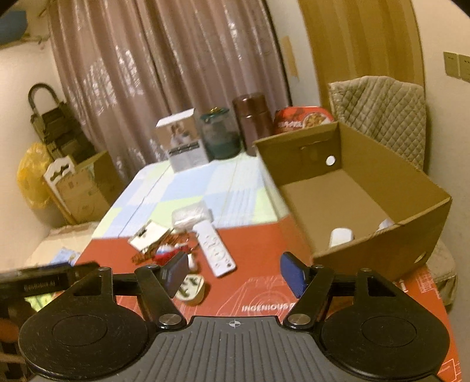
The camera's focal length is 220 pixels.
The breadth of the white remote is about 40 mm.
